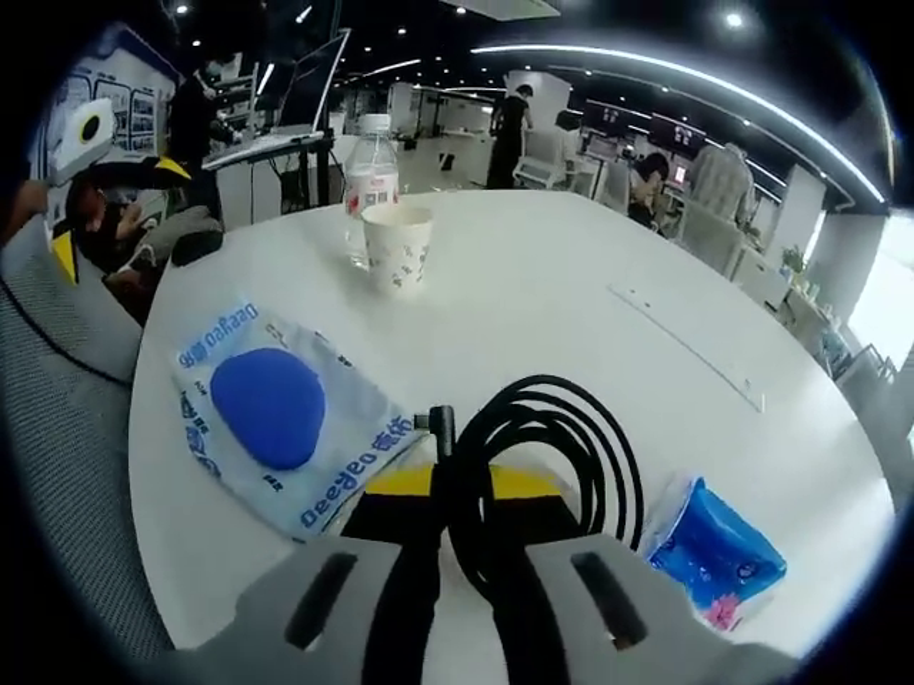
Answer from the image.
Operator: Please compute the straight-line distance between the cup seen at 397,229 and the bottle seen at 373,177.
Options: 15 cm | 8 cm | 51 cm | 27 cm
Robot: 8 cm
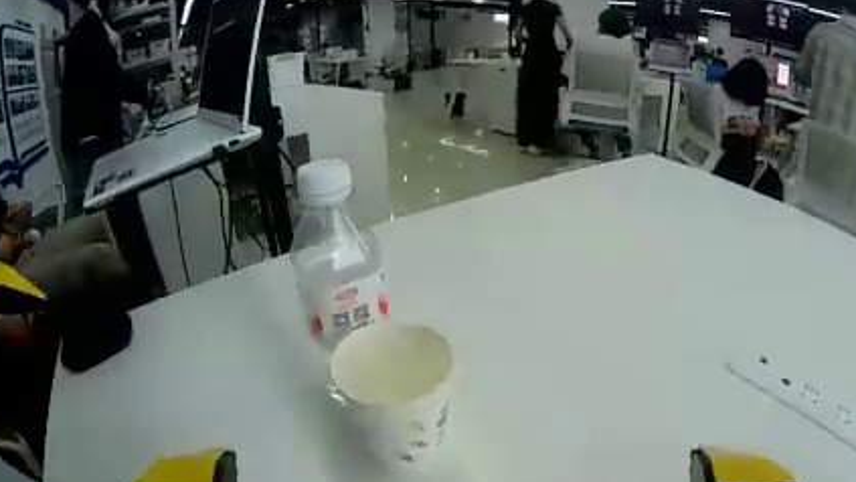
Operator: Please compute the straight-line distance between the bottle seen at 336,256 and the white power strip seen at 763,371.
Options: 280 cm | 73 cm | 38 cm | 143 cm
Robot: 38 cm
